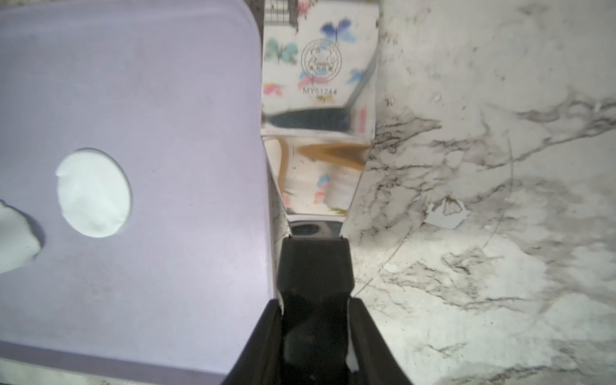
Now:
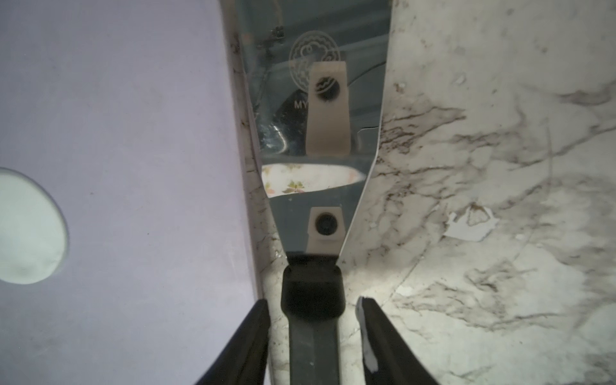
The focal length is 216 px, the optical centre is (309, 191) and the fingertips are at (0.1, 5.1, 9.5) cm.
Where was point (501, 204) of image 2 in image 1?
[472, 199]
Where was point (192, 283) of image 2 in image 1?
[220, 247]
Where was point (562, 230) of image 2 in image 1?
[524, 224]
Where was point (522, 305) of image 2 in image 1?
[492, 288]
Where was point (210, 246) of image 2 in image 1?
[237, 218]
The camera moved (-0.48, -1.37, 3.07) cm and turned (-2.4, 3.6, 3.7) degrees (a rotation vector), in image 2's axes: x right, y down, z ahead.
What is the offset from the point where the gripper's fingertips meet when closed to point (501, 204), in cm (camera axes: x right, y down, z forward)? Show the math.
Same point in image 1: (472, 199)
Lens distortion: small
With the camera's turn undone = (472, 199) rotated by (2.4, -3.6, -3.7) degrees = (452, 180)
Disparity in x = 452 - 501 = -49 px
Pixels from centre = 452 - 309 = 143 px
Depth = (focal length * move right - pixels from centre * move ahead) / disparity = (216 * (-0.48) - 143 * 3.07) / (-49) = (-103.68 - 439.01) / (-49) = -542.69 / (-49) = 11.1 cm
Right of the camera = (x - centre x) * depth / focal length = (501 - 309) * 11.1 / 216 = 9.9 cm
Down from the camera = (y - centre y) * depth / focal length = (204 - 191) * 11.1 / 216 = 0.7 cm
From the fingertips = (right, down, depth) - fingertips = (9.9, 0.7, 11.1) - (0.1, 5.1, 9.5) = (9.8, -4.4, 1.6) cm
Between the fingers? no
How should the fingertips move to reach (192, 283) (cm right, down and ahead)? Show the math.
Same point in image 1: (220, 247)
Lens distortion: small
With the camera's turn undone = (220, 247) rotated by (2.4, -3.6, -3.7) degrees = (208, 245)
Disparity in y = 245 - 283 = -38 px
Pixels from centre = 245 - 191 = 54 px
Depth = (focal length * move down - pixels from centre * move ahead) / disparity = (216 * (-1.37) - 54 * 3.07) / (-38) = (-295.92 - 165.78) / (-38) = -461.7 / (-38) = 12.2 cm
Right of the camera: about -6.7 cm
Down from the camera: about 4.9 cm
From the fingertips = (right, down, depth) - fingertips = (-6.7, 4.9, 12.2) - (0.1, 5.1, 9.5) = (-6.8, -0.2, 2.7) cm
Between the fingers? no
